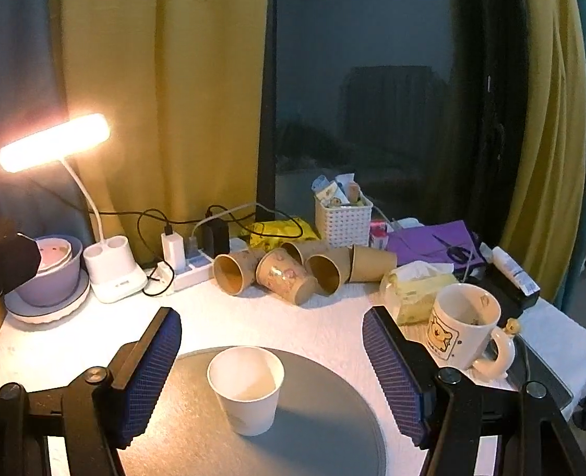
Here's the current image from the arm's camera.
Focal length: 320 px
**Question:** Determine whether the spot at pixel (126, 393) is positioned farther from the camera than the spot at pixel (313, 332). Write 1 for yes and 0 for no.
**Answer:** 0

**Question:** Determine whether the spot at pixel (373, 14) is positioned farther from the camera than the spot at pixel (436, 194). Write 1 for yes and 0 for no.
**Answer:** 0

**Question:** Determine whether the spot at pixel (250, 285) is positioned farther from the camera than the spot at pixel (192, 43). Write 1 for yes and 0 for no.
**Answer:** 1

**Question:** The spot at pixel (373, 14) from the spot at pixel (126, 393), distance?
**Answer:** ~103.3 centimetres

**Question:** Tell me how far into the scene the spot at pixel (259, 155) sits, measured from the camera.
**Answer:** ~63.8 centimetres

